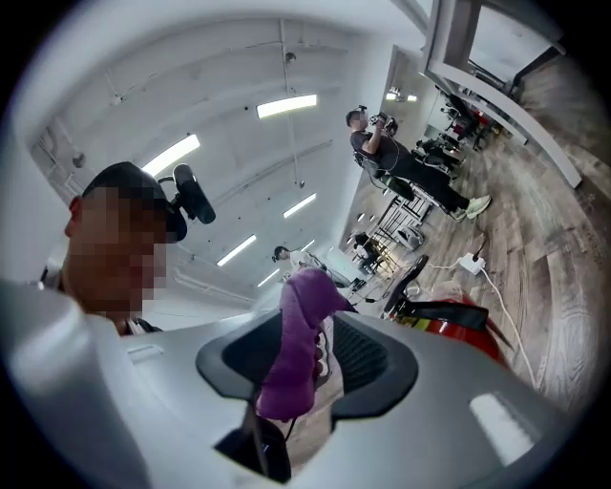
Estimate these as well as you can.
Q: How much farther into the scene does the point at (x=246, y=235) lie than the point at (x=242, y=113)? Tell me briefly.
A: 2.51 metres more distance.
Q: Estimate the real-world distance between the point at (x=246, y=235) and the point at (x=313, y=197). Answer in a sentence.
A: I get 2.42 metres.
Q: Give me the depth of the point at (x=313, y=197). Tell me briefly.
A: About 4.24 metres.
Q: From where this photo was taken, how far away is the point at (x=263, y=159)? Tell me briefly.
A: 2.89 metres, roughly.
Q: Give me the depth of the point at (x=273, y=220). Tell me briefly.
A: About 4.83 metres.
